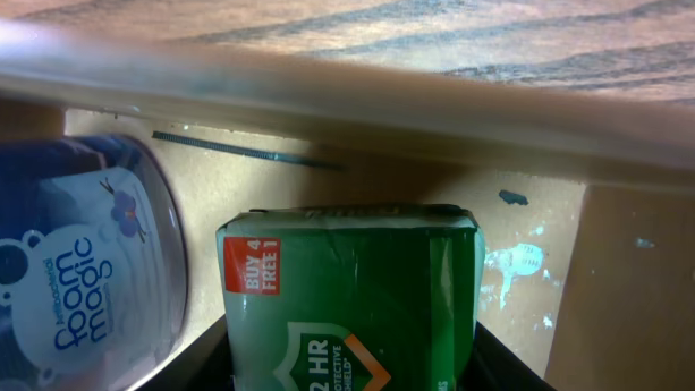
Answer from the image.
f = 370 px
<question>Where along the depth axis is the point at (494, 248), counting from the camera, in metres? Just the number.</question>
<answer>0.12</answer>
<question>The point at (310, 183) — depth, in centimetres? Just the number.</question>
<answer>12</answer>
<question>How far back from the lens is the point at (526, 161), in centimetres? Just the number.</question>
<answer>12</answer>
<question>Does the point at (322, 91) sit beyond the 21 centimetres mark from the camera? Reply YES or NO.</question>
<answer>NO</answer>
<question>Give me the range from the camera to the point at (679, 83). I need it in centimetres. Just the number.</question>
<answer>11</answer>
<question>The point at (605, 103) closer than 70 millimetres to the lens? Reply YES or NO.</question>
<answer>NO</answer>
